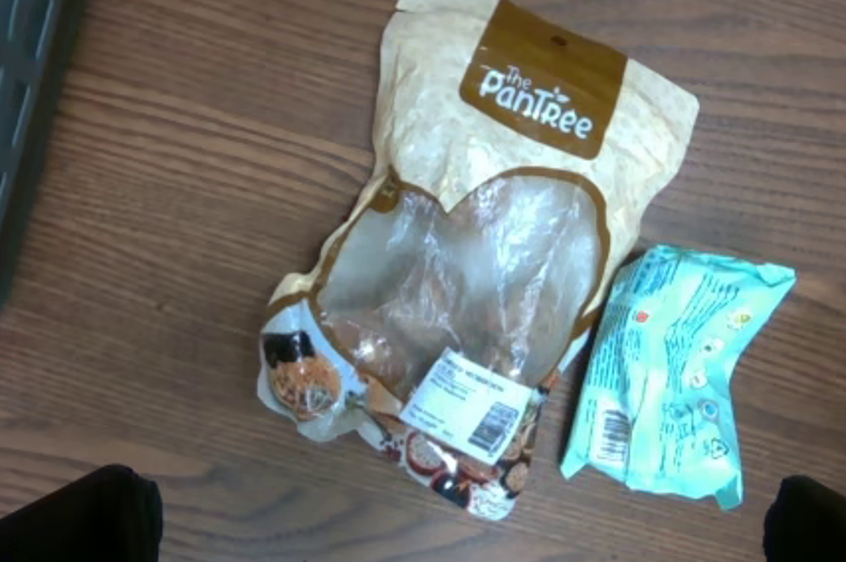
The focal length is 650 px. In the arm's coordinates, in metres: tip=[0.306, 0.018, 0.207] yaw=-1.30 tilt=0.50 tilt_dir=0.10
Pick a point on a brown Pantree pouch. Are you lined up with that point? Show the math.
Brown Pantree pouch: pixel (423, 335)
Where the gripper would land: (414, 371)
Offset right in the image ~ 0.003 m
Offset up in the image ~ 0.016 m
Image right, in the arm's axes = (cos(yaw), sin(yaw)) = (cos(-1.30), sin(-1.30)) = (0.267, -0.964)
Image up, in the arm's axes = (-sin(yaw), cos(yaw)) = (0.964, 0.267)
Move = offset right * image right + offset up * image up = 0.003 * (0.267, -0.964) + 0.016 * (0.964, 0.267) = (0.016, 0.001) m
Goal = tip + move = (0.306, 0.018) + (0.016, 0.001) = (0.322, 0.019) m
Length of the move = sqrt(0.016**2 + 0.001**2) = 0.016 m
Lined up (within 0.02 m)? 0.016 < 0.02, so yes
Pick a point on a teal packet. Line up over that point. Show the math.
Teal packet: pixel (696, 301)
Where the gripper would land: (414, 371)
Offset right in the image ~ 0.124 m
Offset up in the image ~ 0.032 m
Image right, in the arm's axes = (cos(yaw), sin(yaw)) = (cos(-1.30), sin(-1.30)) = (0.267, -0.964)
Image up, in the arm's axes = (-sin(yaw), cos(yaw)) = (0.964, 0.267)
Move = offset right * image right + offset up * image up = 0.124 * (0.267, -0.964) + 0.032 * (0.964, 0.267) = (0.064, -0.111) m
Goal = tip + move = (0.306, 0.018) + (0.064, -0.111) = (0.370, -0.093) m
Length of the move = sqrt(0.064**2 + (-0.111)**2) = 0.128 m
Lined up before the move (within 0.02 m)? 0.128 >= 0.02, so no
